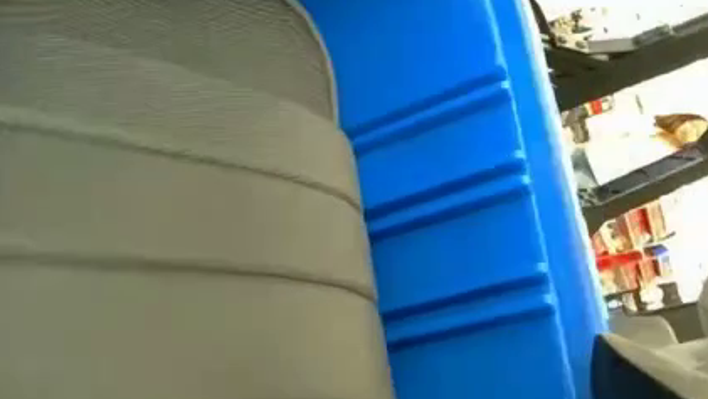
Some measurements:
- the black slide at (111, 206) offset from fingertips: left: 2.0 inches / up: 1.5 inches / back: 1.1 inches
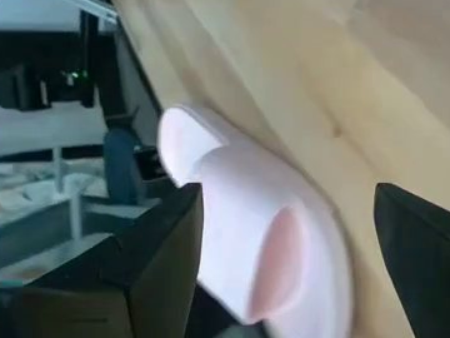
- the pink slide at (263, 245) offset from fingertips: left: 0.4 inches / down: 3.7 inches / forward: 4.2 inches
